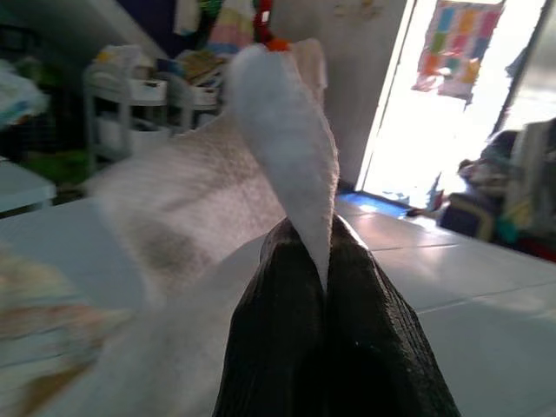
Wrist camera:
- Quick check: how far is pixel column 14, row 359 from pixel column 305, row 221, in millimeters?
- 221 millimeters
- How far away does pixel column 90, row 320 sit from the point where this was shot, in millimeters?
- 235 millimeters
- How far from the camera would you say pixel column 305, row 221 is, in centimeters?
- 6.9 centimeters
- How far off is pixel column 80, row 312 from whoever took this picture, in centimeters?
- 24.3 centimeters
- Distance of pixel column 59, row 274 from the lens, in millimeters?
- 280 millimeters
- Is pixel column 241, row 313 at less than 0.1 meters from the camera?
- yes
